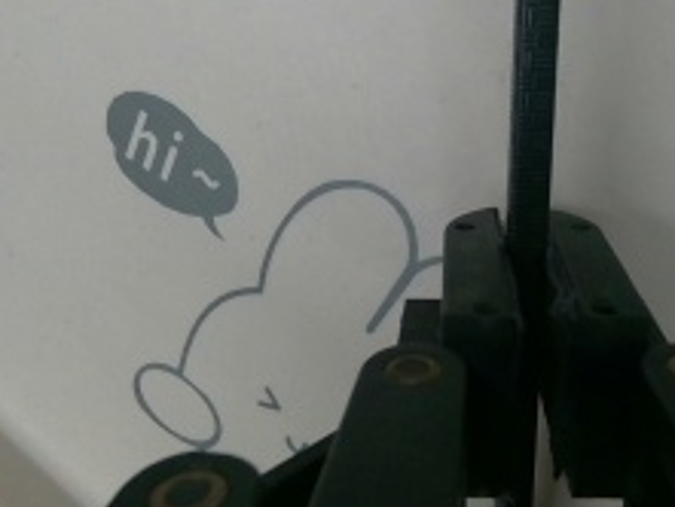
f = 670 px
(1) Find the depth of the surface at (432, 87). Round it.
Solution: Approximately 11 cm.
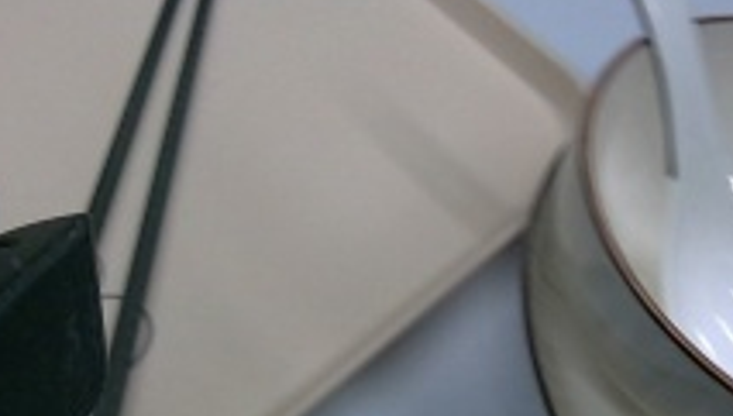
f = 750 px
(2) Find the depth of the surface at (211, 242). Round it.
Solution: Approximately 22 cm.
